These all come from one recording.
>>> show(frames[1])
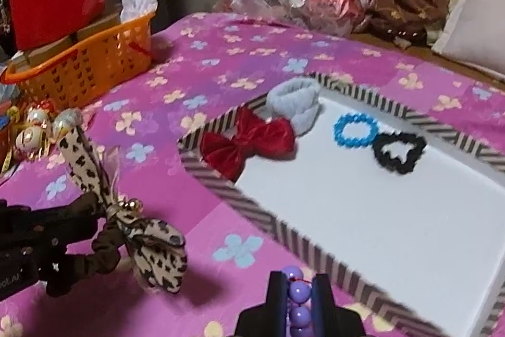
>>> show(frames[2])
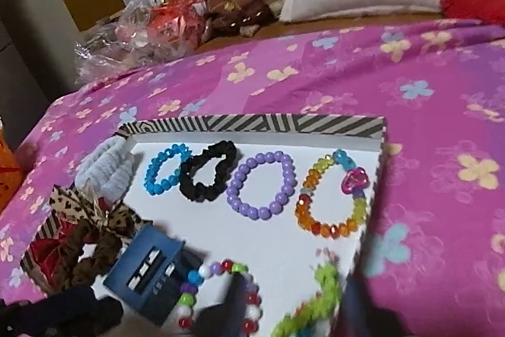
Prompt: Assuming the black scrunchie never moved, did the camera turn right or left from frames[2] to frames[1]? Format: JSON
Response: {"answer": "left"}

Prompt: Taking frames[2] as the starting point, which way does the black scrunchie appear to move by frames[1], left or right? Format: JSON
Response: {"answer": "right"}

